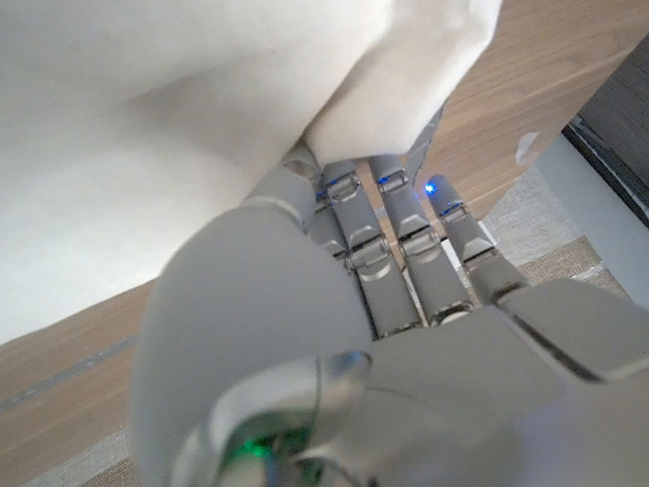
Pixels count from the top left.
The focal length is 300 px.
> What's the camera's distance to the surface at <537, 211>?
53.7 centimetres
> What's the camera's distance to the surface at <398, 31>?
11.0 centimetres
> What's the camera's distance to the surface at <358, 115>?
12.2 centimetres
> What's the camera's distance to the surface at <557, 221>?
53.4 centimetres
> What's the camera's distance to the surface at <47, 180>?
10.6 centimetres
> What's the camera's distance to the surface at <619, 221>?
123.7 centimetres
